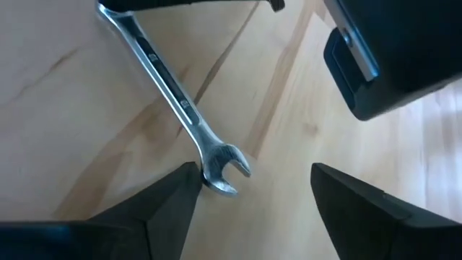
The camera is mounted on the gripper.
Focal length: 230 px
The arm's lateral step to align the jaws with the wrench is 1.7 cm left.
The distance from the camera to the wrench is 11.3 cm.
